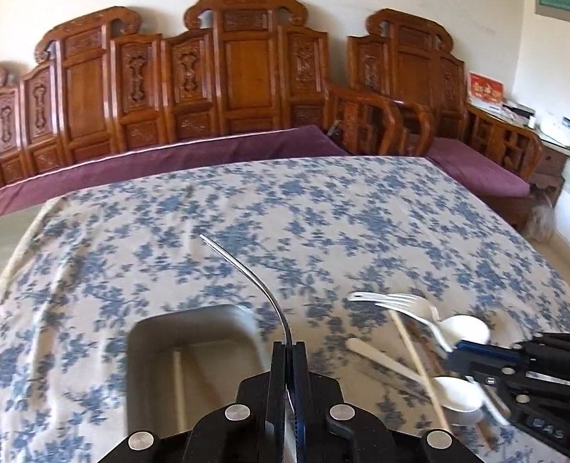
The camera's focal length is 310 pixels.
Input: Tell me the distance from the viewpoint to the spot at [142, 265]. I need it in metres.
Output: 0.405m
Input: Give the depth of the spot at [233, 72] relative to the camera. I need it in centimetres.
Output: 117.2cm
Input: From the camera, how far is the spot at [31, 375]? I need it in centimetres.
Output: 23.7cm
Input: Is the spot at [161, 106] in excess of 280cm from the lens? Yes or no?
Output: no
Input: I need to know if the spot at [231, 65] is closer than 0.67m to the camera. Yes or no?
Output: no
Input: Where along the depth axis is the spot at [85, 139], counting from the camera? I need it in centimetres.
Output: 110.6cm
